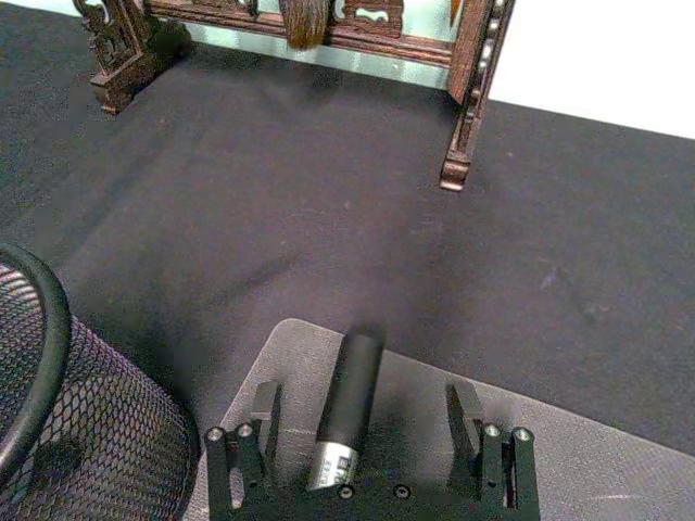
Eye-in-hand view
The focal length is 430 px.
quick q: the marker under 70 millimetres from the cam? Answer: No.
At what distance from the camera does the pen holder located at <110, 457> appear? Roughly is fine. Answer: Approx. 118 millimetres.
